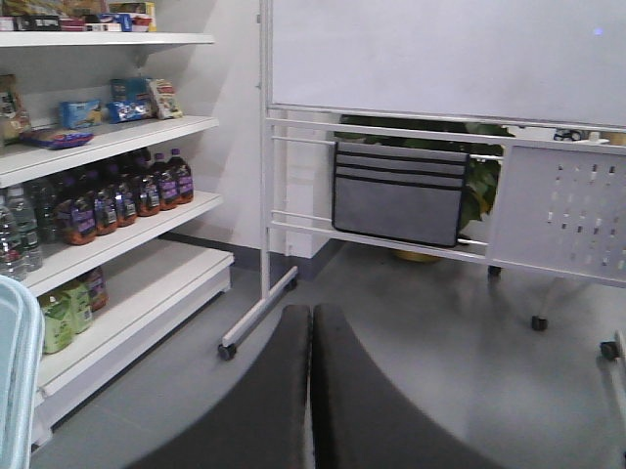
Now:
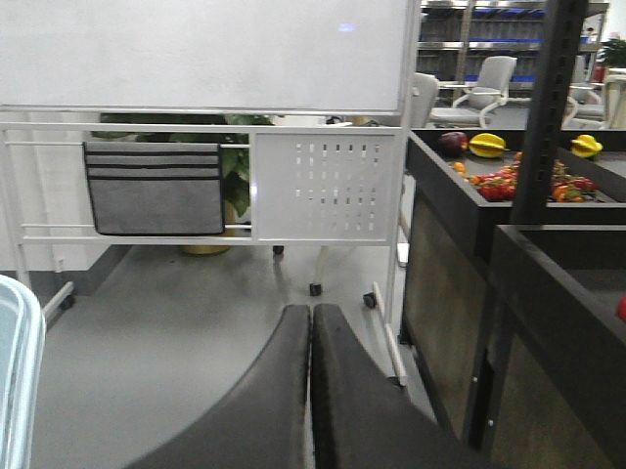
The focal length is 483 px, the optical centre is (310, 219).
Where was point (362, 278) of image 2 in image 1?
[600, 322]
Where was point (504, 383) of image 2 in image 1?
out of view
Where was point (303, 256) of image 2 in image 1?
[524, 283]
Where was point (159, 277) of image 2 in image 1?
[370, 276]
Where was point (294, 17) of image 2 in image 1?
[584, 20]
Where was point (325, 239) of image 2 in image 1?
[572, 272]
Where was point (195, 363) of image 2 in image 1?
[404, 373]
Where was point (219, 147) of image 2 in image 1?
[468, 157]
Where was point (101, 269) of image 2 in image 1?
[320, 259]
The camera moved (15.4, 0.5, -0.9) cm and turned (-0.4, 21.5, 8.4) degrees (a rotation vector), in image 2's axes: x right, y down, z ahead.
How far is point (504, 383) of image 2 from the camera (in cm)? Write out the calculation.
In image 1: out of view, so can't triangulate
Estimated depth ≈ 85.9 cm
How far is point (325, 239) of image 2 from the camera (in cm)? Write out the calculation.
In image 1: (572, 272)
Lens distortion: small
With the camera's turn undone = (572, 272) rotated by (0.4, -21.5, -8.4) degrees = (374, 241)
Disparity in x = 374 − 325 = 49 px
Pixels from centre = 374 − 310 = 64 px
Depth = (focal length × move right − pixels from centre × move ahead) ÷ disparity = (483 × 15.4 − 64 × (-0.9)) ÷ 49 = (7438.2 − (-57.6)) ÷ 49 = 7495.8 ÷ 49 = 153.0 cm
